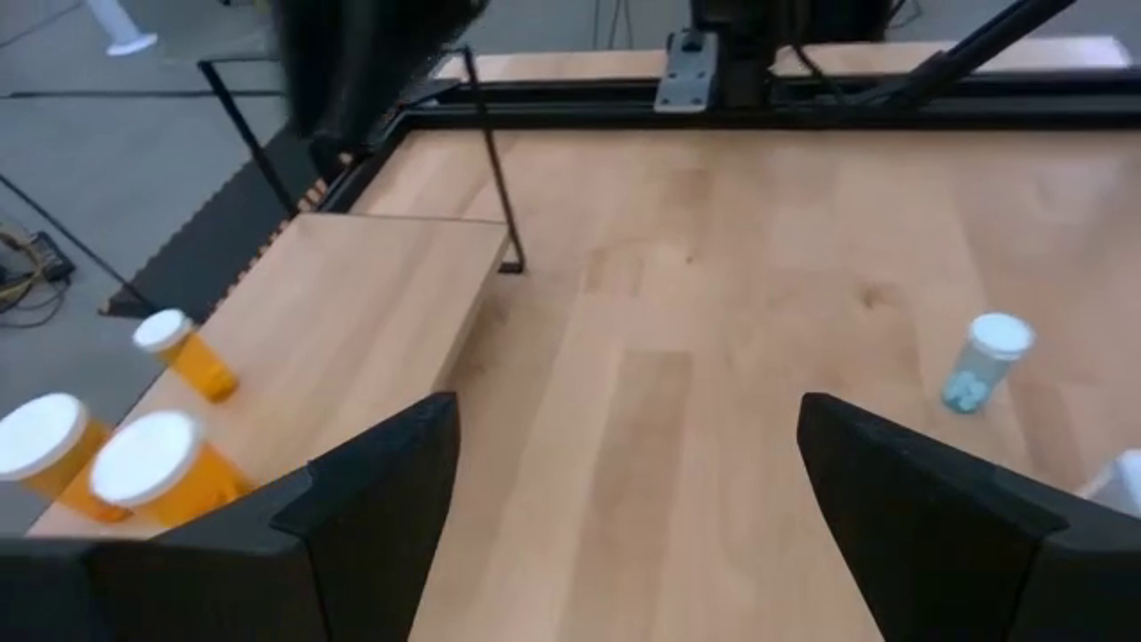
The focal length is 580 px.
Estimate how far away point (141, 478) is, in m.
0.249
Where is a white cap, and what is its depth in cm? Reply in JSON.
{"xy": [41, 427], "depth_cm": 27.7}
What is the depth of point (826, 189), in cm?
48.7
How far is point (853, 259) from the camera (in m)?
0.429
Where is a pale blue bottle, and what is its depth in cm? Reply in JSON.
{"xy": [1001, 339], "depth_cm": 29.4}
